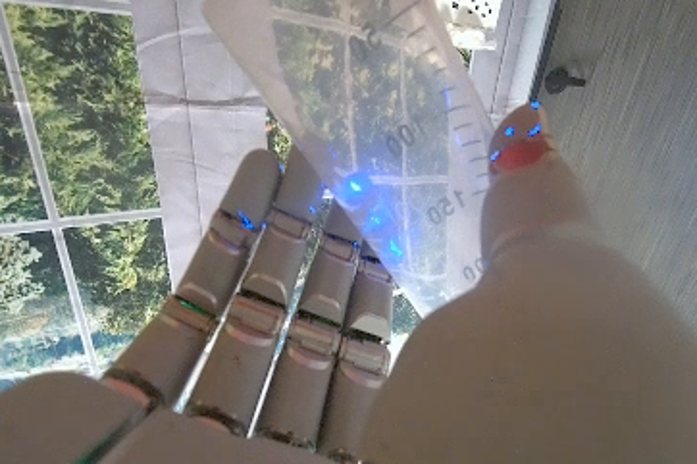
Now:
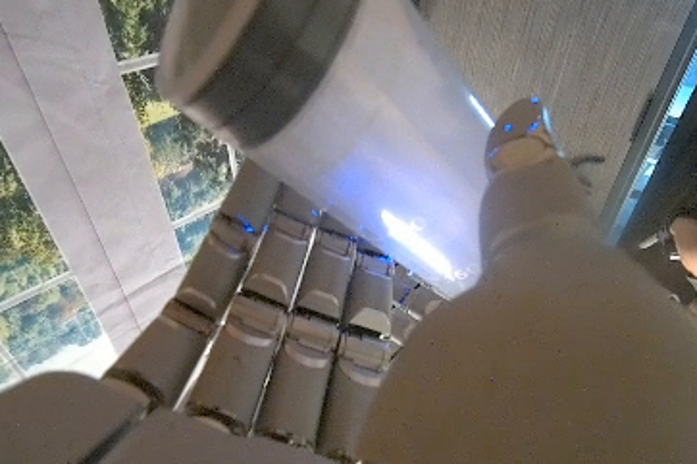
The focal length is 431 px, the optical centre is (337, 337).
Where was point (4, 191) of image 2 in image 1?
[153, 277]
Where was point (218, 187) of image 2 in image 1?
hidden
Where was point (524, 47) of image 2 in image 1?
[615, 223]
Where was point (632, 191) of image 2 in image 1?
out of view
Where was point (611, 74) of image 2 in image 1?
out of view
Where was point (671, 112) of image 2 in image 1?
out of view
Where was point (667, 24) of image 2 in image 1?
out of view
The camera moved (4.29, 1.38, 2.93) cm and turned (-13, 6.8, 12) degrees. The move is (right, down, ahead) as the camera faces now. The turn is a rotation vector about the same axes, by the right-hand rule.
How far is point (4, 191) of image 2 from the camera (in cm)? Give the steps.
Same point in image 1: (153, 277)
Lens distortion: small, but non-square pixels can throw off triangulation
Estimated depth ≈ 48.3 cm
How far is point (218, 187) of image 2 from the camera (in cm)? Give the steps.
Same point in image 1: hidden, so can't triangulate
Estimated depth ≈ 67.6 cm
